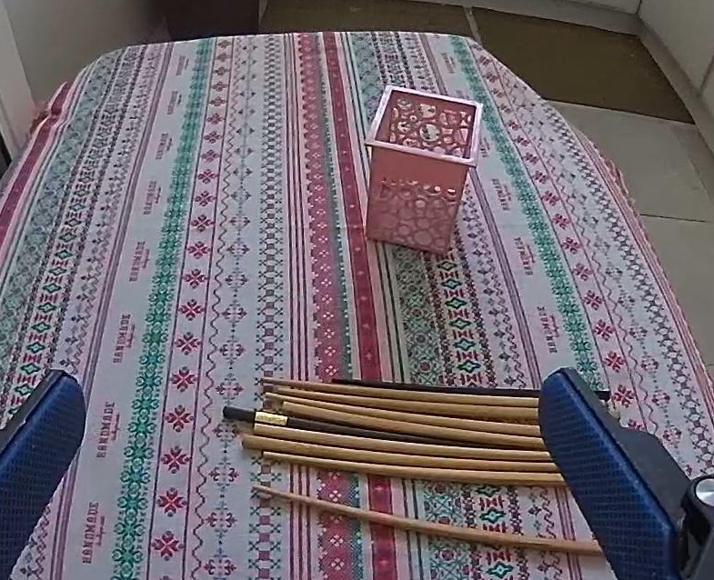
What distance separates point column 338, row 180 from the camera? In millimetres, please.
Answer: 486
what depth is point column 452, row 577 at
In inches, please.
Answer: 11.7
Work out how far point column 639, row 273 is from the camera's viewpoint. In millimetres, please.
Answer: 443
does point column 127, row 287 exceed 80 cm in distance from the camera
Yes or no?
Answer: No.
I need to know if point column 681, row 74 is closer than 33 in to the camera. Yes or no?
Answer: No.
